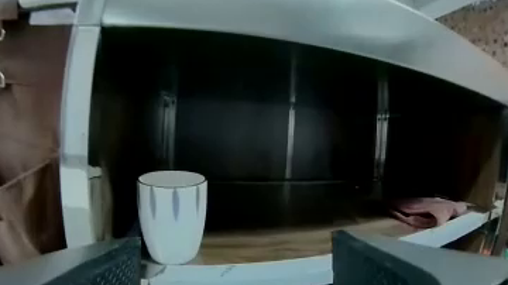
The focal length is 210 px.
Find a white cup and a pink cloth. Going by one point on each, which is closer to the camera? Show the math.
White cup: pixel (171, 215), depth ~ 20.3 cm
Pink cloth: pixel (426, 210), depth ~ 29.3 cm
Comparison: 20.3 < 29.3
Answer: white cup
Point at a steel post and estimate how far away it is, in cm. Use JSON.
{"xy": [85, 127], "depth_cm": 15.4}
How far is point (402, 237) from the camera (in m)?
0.23
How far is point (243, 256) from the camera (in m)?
0.23
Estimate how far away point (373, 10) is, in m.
0.19
